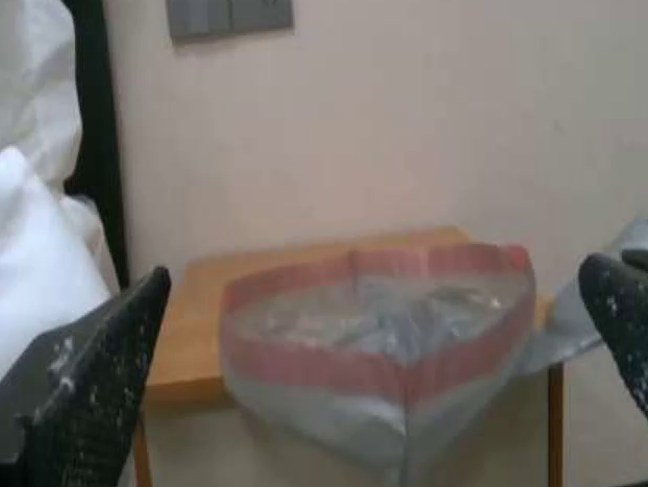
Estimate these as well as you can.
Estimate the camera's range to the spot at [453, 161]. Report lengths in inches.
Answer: 30.0
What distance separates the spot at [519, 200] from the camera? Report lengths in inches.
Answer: 30.9
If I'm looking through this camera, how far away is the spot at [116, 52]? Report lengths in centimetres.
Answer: 69.6
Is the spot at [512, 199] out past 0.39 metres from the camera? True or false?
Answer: True.
